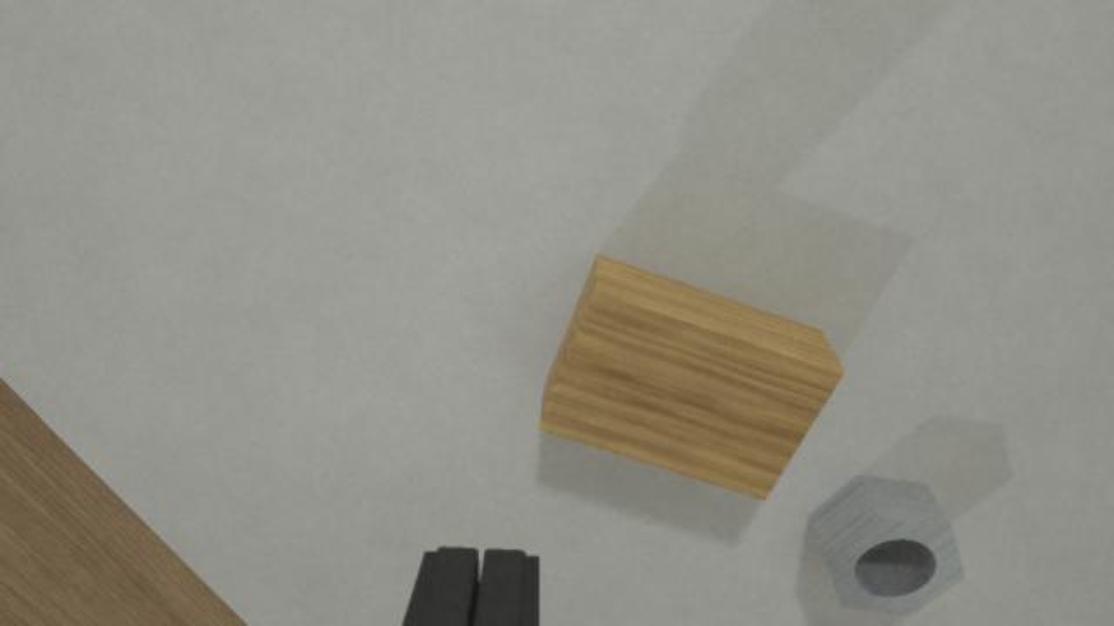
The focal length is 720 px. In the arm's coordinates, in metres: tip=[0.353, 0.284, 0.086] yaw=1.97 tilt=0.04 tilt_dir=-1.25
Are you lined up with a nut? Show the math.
Nut: pixel (895, 564)
Spot straight below the gripper: (515, 410)
Error right in the picture ≈ 0.087 m
Error up in the picture ≈ -0.031 m
Picture right, in the arm's axes = (cos(yaw), sin(yaw)) = (cos(1.97), sin(1.97)) = (-0.389, 0.921)
Picture up, in the arm's axes = (-sin(yaw), cos(yaw)) = (-0.921, -0.389)
Move = error right × picture right + error up × picture up = 0.087 × (-0.389, 0.921) + (-0.031) × (-0.921, -0.389) = (-0.005, 0.092) m
Target = tip + move = (0.353, 0.284) + (-0.005, 0.092) = (0.348, 0.376) m
Length of the move = √((-0.005)² + 0.092²) = 0.092 m
Lined up (within 0.02 m)? 0.092 ≥ 0.02, so no
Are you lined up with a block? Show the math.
Block: pixel (686, 379)
Spot straight below the gripper: (515, 410)
Error right in the picture ≈ 0.032 m
Error up in the picture ≈ 0.020 m
Picture right, in the arm's axes = (cos(yaw), sin(yaw)) = (cos(1.97), sin(1.97)) = (-0.389, 0.921)
Picture up, in the arm's axes = (-sin(yaw), cos(yaw)) = (-0.921, -0.389)
Move = error right × picture right + error up × picture up = 0.032 × (-0.389, 0.921) + 0.020 × (-0.921, -0.389) = (-0.031, 0.022) m
Target = tip + move = (0.353, 0.284) + (-0.031, 0.022) = (0.322, 0.306) m
Length of the move = √((-0.031)² + 0.022²) = 0.038 m
Lined up (within 0.02 m)? 0.038 ≥ 0.02, so no
